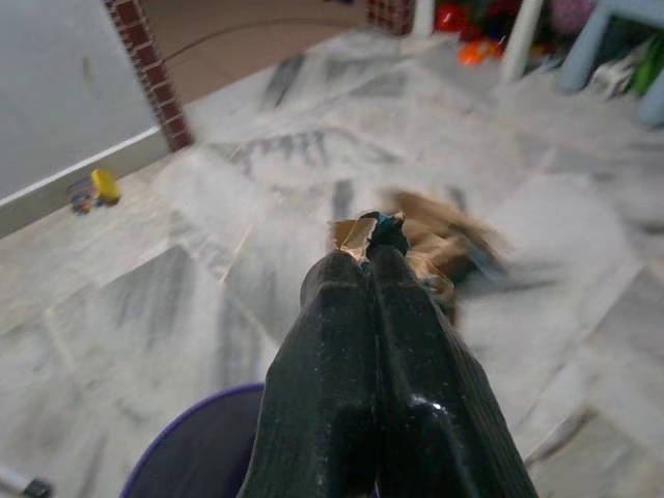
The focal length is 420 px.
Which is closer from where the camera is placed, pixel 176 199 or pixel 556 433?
pixel 556 433

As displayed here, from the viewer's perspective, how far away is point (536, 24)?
3.872 ft

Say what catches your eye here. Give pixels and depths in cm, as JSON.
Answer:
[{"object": "small yellow toy", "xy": [97, 187], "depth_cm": 102.2}]

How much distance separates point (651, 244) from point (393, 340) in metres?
1.098

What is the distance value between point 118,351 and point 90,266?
23.9 cm

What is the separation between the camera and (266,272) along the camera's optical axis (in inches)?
36.57

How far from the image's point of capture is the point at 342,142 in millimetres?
1171

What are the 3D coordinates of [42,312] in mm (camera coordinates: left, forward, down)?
(626, 906, 143)

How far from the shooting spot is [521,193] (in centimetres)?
101.4

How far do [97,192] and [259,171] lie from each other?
1.374 feet

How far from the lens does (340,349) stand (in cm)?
6.0

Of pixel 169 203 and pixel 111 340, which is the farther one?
pixel 169 203

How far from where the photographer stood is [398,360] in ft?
0.197

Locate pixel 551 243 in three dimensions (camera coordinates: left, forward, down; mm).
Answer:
(-490, 925, -7)

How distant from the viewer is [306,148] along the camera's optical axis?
3.820ft

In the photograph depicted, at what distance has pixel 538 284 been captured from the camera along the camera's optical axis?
871mm

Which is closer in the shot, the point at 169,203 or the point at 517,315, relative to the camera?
the point at 517,315

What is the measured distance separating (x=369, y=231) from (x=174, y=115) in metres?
1.151
